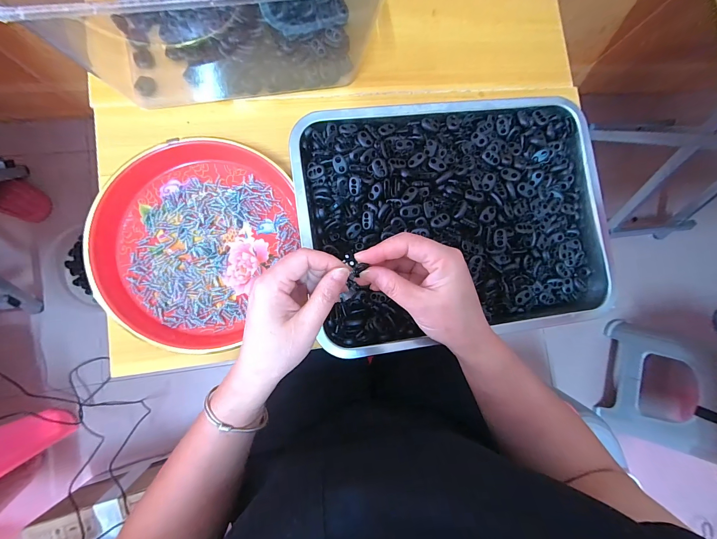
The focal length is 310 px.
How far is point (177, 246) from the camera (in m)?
0.33
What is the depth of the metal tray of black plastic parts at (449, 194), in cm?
36.5
